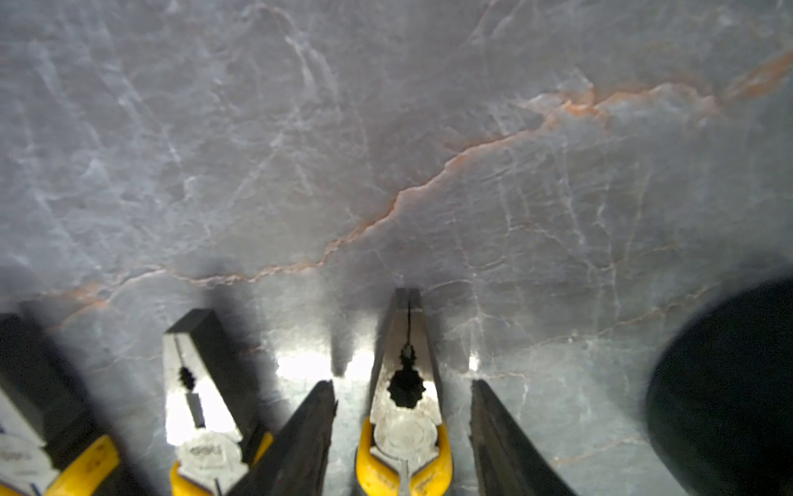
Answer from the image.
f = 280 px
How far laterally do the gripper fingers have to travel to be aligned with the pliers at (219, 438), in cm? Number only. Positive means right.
-5.9
